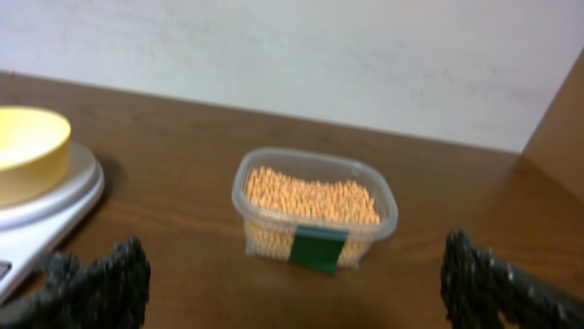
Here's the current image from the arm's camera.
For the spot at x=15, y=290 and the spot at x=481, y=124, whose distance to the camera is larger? The spot at x=481, y=124
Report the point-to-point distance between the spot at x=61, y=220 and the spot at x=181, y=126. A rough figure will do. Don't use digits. Twenty-seven centimetres
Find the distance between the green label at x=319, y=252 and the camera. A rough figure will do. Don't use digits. Twenty-eight centimetres
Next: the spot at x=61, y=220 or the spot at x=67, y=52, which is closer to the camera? The spot at x=61, y=220
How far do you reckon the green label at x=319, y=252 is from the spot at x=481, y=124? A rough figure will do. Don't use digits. Fifty-six centimetres
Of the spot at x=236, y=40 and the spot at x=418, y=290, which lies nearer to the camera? The spot at x=418, y=290
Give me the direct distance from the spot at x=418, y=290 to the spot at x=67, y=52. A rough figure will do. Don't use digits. Sixty-nine centimetres
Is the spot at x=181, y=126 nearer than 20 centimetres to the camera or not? No
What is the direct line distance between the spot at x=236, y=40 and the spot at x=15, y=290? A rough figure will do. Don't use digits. Forty-seven centimetres
